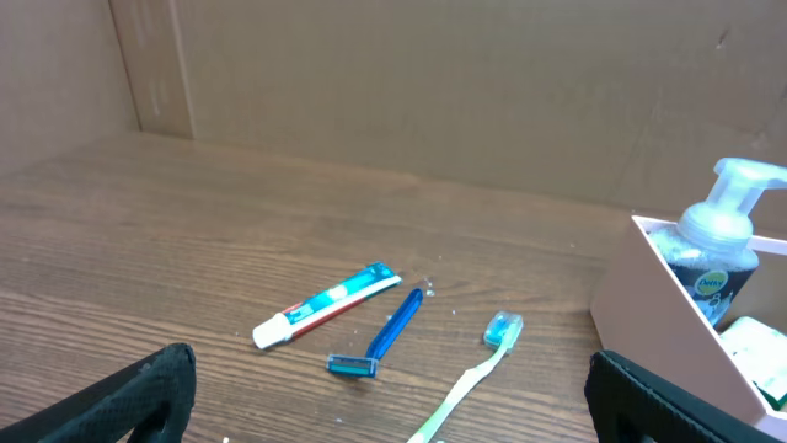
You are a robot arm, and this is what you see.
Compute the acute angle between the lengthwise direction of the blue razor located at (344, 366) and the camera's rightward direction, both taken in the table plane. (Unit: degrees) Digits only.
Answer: 51
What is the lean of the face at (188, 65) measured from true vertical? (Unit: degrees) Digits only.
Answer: 1
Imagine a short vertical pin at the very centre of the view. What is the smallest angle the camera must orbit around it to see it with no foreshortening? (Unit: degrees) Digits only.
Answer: 30
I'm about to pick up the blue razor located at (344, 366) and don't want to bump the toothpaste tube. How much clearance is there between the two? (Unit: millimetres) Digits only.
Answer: 22
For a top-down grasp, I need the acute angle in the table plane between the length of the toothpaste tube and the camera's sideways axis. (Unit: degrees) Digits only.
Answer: 46
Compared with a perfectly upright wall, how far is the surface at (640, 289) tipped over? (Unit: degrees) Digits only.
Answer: 1
